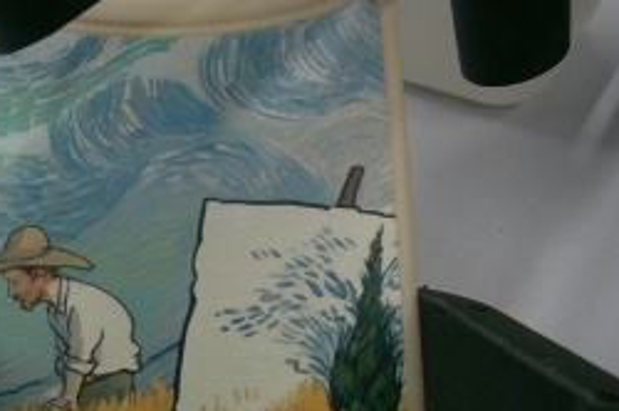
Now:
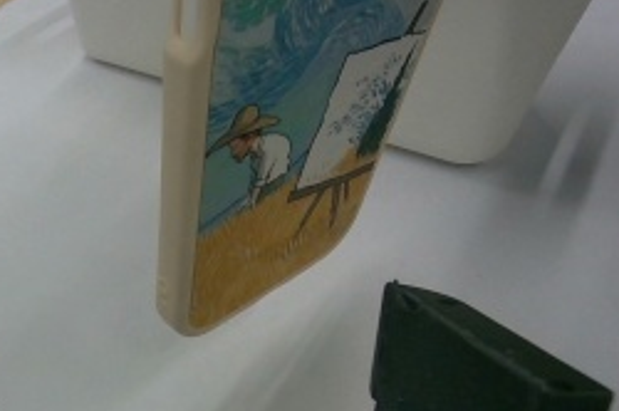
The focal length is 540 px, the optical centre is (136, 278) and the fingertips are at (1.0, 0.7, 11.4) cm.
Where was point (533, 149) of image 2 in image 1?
[578, 85]
